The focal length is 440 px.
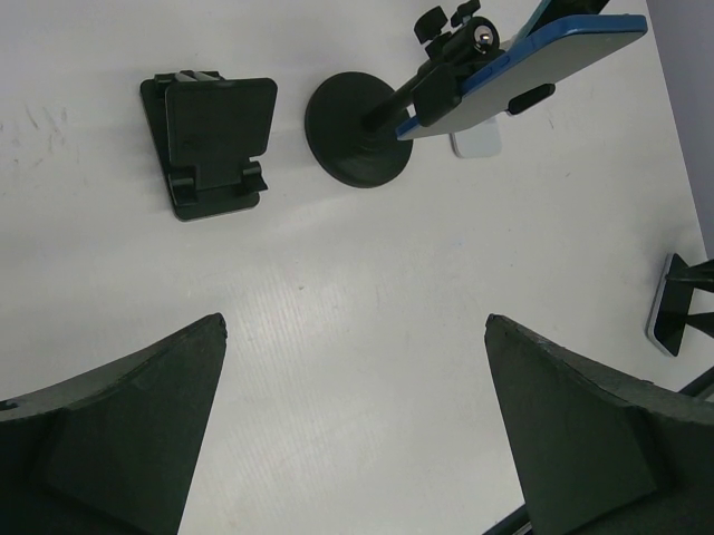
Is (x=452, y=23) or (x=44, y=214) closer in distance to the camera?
(x=452, y=23)

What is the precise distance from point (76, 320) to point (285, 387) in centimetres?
16.8

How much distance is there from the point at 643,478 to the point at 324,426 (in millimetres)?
349

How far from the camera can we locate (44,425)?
0.07 metres

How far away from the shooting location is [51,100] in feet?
1.04

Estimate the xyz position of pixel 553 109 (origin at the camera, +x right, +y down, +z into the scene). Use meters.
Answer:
(0.250, -0.212, 0.559)

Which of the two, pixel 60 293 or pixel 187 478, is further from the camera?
pixel 60 293

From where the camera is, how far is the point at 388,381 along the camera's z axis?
0.42 meters

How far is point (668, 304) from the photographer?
2.051 feet

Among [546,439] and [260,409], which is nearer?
[546,439]

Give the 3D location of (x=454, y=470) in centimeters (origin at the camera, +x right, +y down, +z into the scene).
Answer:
(9.8, 20.3, 44.9)

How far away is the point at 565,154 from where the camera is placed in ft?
1.84

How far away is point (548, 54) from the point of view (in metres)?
0.21

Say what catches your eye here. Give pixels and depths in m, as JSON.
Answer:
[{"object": "blue-cased phone", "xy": [524, 61], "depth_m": 0.209}, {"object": "empty black folding phone stand", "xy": [210, 143], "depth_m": 0.291}]

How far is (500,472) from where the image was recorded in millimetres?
476

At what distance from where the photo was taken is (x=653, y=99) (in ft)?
2.17

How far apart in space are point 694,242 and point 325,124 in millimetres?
633

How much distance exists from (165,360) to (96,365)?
0.867ft
